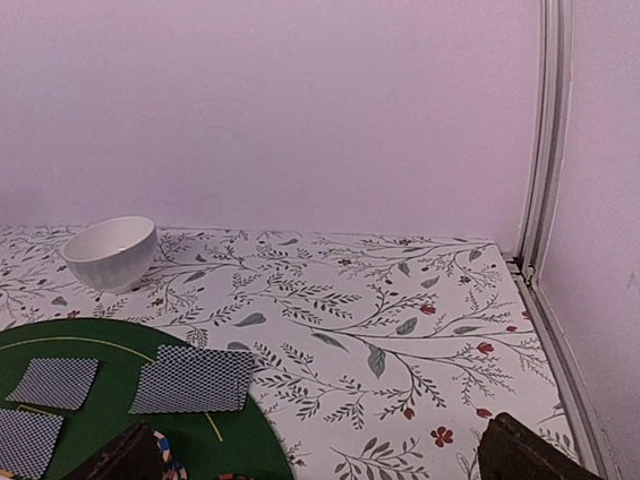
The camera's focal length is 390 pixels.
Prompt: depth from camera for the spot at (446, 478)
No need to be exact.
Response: approximately 204mm

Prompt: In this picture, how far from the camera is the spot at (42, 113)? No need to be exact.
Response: approximately 526mm

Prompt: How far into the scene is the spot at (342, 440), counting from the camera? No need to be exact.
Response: approximately 238mm

